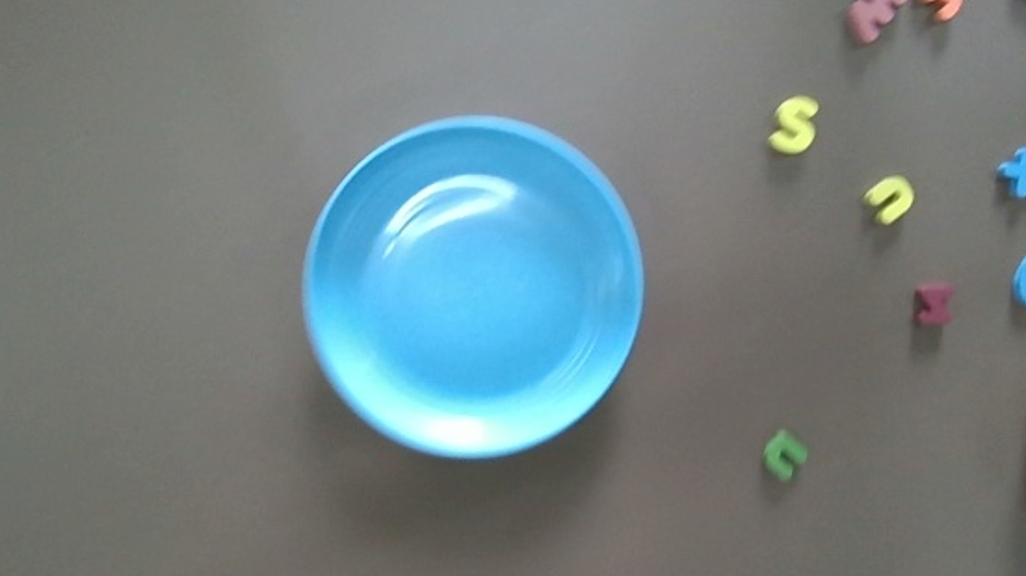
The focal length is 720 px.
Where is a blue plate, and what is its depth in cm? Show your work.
Location: (473, 287)
Edge pixels: (351, 409), (594, 166)
Apparent span = sqrt((594 - 351)^2 + (409 - 166)^2) = 344 px
True span: about 20.1 cm
Depth = focal length * true span / apparent span = 720 * 20.1 / 344 = 42.1 cm
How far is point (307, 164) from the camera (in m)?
0.428
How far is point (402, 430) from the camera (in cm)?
43.5
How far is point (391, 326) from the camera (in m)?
0.441
